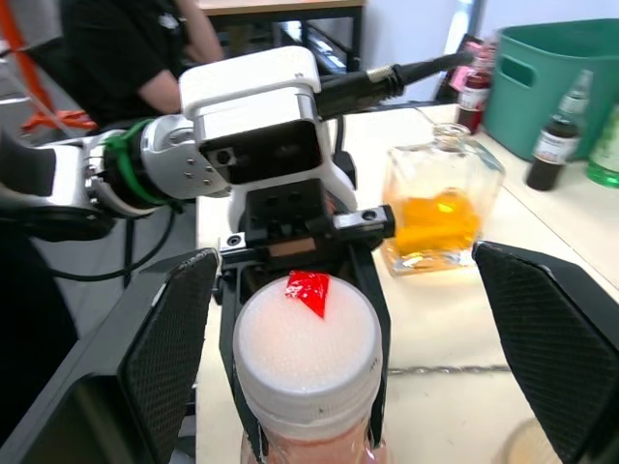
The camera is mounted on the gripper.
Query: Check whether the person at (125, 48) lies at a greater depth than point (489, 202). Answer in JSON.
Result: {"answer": true}
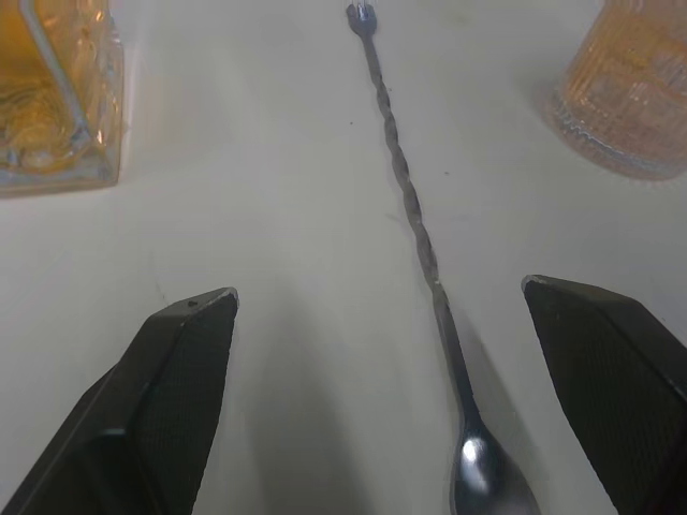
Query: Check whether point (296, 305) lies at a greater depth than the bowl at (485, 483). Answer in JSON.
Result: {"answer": true}
